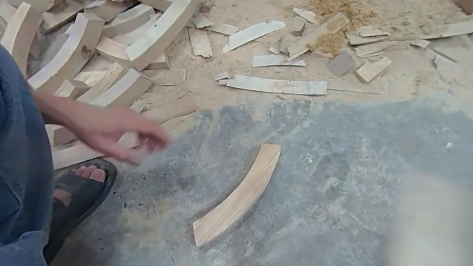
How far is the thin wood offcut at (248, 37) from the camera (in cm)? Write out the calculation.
Edges: (221, 50), (284, 23)
True size ~ 20.3 cm
Apparent size = sqrt((284 - 221)**2 + (50 - 23)**2) = 69 px
Focal length ~ 240 px
Depth = focal length * true size / apparent size = 240 * 20.3 / 69 = 70.6 cm
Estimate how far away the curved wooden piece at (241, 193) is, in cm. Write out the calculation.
Edges: (281, 148), (195, 245)
True size ~ 27.3 cm
Apparent size = sqrt((281 - 195)**2 + (245 - 148)**2) = 130 px
Depth = focal length * true size / apparent size = 240 * 27.3 / 130 = 50.4 cm
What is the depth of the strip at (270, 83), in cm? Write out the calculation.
Edges: (226, 81), (327, 89)
True size ~ 27.0 cm
Apparent size = sqrt((327 - 226)**2 + (89 - 81)**2) = 101 px
Depth = focal length * true size / apparent size = 240 * 27.0 / 101 = 64.2 cm
